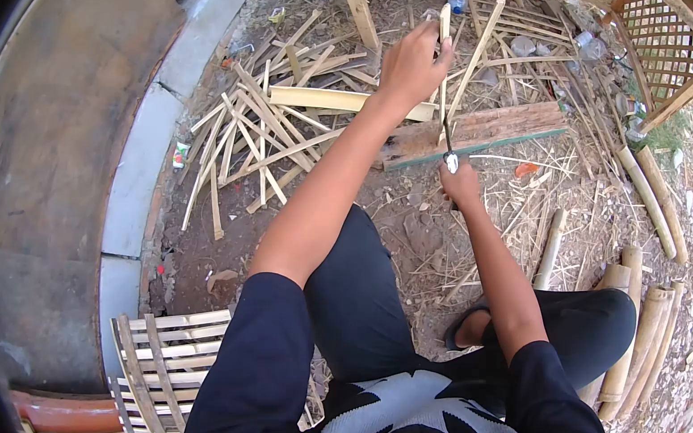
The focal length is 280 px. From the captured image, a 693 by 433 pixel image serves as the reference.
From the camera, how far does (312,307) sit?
1.232ft

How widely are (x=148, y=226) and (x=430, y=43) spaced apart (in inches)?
42.22

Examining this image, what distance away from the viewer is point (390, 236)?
77.4 centimetres

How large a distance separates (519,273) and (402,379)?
24.9 centimetres

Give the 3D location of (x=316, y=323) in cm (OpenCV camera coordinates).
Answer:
(-4.7, 15.9, 38.8)

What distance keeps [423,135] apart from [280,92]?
479mm

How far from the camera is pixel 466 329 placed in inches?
24.11

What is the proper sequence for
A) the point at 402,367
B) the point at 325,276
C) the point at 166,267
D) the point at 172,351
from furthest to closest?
the point at 166,267 → the point at 172,351 → the point at 402,367 → the point at 325,276

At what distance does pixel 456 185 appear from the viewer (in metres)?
0.490

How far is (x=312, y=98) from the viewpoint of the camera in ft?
2.690

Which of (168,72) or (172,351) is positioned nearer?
(172,351)

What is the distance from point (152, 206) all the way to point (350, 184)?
36.26 inches

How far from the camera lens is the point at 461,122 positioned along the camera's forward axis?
0.740m

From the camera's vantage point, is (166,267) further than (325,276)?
Yes

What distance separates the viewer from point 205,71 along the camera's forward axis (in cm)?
92.4

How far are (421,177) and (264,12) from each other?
1076 mm

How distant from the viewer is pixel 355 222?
351 mm

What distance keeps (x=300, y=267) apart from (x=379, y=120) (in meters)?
0.191

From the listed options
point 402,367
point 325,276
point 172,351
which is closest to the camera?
point 325,276

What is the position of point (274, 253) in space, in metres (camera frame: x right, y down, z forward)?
(-0.079, 0.040, 0.291)

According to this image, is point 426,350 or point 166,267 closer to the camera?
point 426,350

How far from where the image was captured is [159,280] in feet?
2.859

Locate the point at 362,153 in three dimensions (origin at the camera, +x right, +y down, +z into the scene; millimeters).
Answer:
(17, -73, 311)
